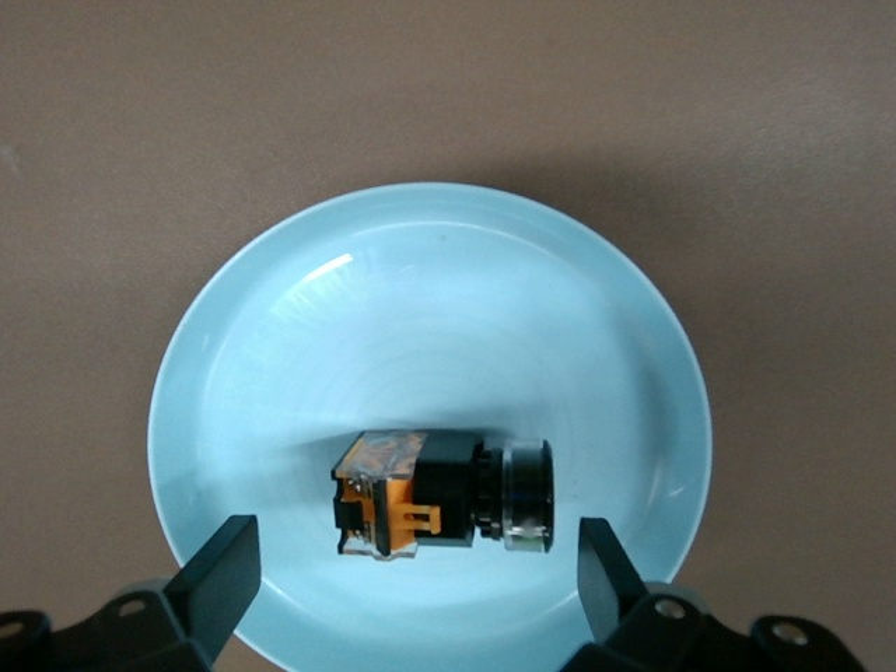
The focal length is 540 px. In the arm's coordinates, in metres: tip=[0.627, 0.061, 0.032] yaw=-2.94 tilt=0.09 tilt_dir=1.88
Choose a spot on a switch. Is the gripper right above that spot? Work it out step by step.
Switch: pixel (441, 493)
Spot straight below the gripper: (418, 547)
Offset right in the picture ≈ 0.008 m
Offset up in the picture ≈ 0.018 m
Picture right, in the arm's axes = (cos(yaw), sin(yaw)) = (cos(-2.94), sin(-2.94)) = (-0.980, -0.200)
Picture up, in the arm's axes = (-sin(yaw), cos(yaw)) = (0.200, -0.980)
Move = offset right × picture right + offset up × picture up = 0.008 × (-0.980, -0.200) + 0.018 × (0.200, -0.980) = (-0.004, -0.019) m
Target = tip + move = (0.627, 0.061) + (-0.004, -0.019) = (0.623, 0.042) m
Length of the move = √((-0.004)² + (-0.019)²) = 0.019 m
Lined up (within 0.02 m)? 0.019 < 0.02, so yes
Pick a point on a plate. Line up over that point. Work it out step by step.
Plate: pixel (422, 322)
Spot straight below the gripper: (418, 547)
Offset right in the picture ≈ 0.002 m
Offset up in the picture ≈ 0.064 m
Picture right, in the arm's axes = (cos(yaw), sin(yaw)) = (cos(-2.94), sin(-2.94)) = (-0.980, -0.200)
Picture up, in the arm's axes = (-sin(yaw), cos(yaw)) = (0.200, -0.980)
Move = offset right × picture right + offset up × picture up = 0.002 × (-0.980, -0.200) + 0.064 × (0.200, -0.980) = (0.011, -0.063) m
Target = tip + move = (0.627, 0.061) + (0.011, -0.063) = (0.638, -0.002) m
Length of the move = √(0.011² + (-0.063)²) = 0.064 m
Already lined up (within 0.02 m)? 0.064 ≥ 0.02, so no
